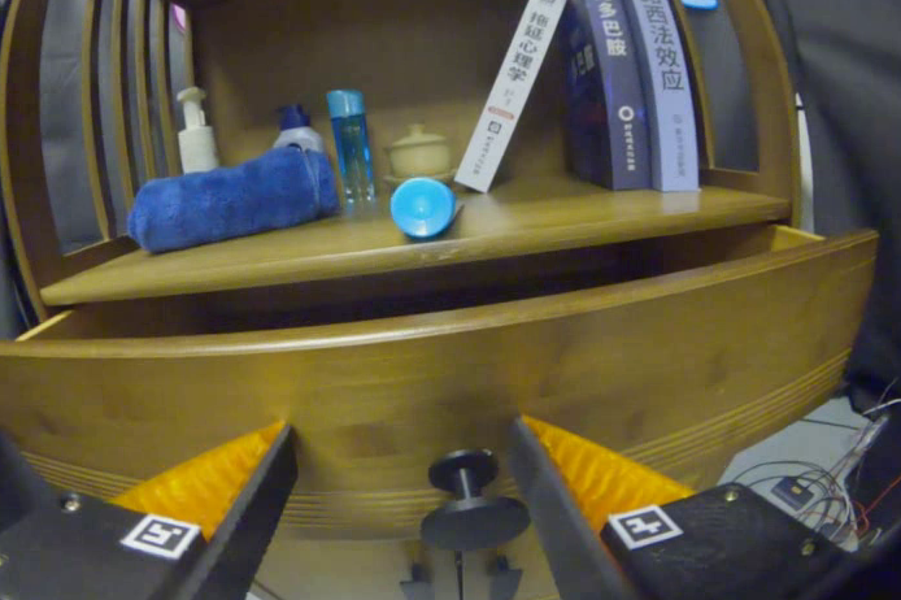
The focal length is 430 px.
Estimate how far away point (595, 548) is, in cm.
6.3
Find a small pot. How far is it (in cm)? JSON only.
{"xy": [419, 156], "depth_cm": 43.0}
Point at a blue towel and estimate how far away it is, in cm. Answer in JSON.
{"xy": [264, 195], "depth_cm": 31.3}
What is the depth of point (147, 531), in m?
0.059
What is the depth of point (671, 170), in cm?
27.9
